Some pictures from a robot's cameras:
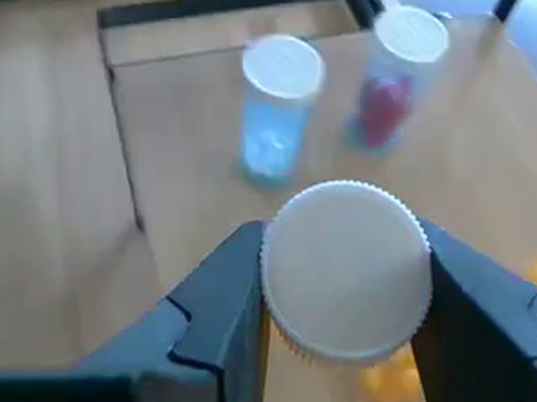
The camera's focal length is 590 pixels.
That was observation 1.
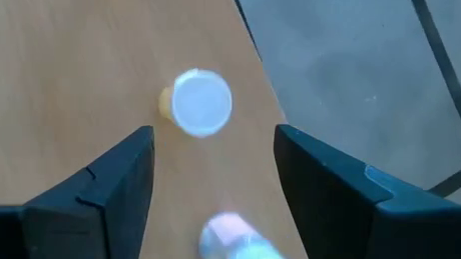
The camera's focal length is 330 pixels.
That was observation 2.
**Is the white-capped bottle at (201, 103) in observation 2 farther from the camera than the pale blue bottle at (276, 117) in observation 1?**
no

